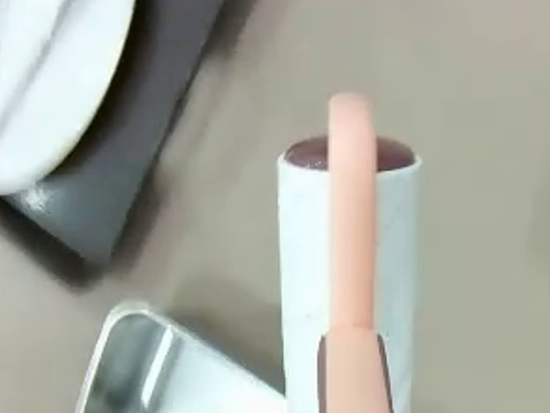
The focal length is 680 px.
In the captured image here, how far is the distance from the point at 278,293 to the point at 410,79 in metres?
0.159

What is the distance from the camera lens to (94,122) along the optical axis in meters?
0.513

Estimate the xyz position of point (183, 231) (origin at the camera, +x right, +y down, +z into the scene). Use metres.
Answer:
(-0.065, 0.017, 0.475)

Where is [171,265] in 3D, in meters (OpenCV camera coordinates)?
(-0.073, 0.040, 0.478)

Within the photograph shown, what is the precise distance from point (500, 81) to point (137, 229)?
272mm

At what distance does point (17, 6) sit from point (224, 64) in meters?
0.221

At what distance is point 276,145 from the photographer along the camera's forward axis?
44.5cm

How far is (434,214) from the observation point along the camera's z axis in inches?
15.55

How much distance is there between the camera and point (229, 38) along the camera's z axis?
18.35 inches

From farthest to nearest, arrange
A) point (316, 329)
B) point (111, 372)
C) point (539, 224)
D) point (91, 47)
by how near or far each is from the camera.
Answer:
point (91, 47) → point (111, 372) → point (539, 224) → point (316, 329)

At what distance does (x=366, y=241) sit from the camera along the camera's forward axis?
6.48 inches

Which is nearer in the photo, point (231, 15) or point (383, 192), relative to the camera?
point (383, 192)

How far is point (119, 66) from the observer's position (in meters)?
0.504

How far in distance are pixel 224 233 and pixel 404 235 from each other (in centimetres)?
28.2

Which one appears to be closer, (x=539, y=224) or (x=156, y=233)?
(x=539, y=224)

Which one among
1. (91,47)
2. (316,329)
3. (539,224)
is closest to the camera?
(316,329)

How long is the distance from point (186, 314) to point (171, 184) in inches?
3.59

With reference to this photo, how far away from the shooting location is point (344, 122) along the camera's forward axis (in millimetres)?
169

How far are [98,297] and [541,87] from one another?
1.143 ft

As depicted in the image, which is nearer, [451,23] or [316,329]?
[316,329]

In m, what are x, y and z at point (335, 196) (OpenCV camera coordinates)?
(0.014, -0.003, 0.165)

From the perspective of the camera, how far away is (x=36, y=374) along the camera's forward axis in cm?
54.0

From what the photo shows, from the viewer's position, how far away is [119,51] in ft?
1.573
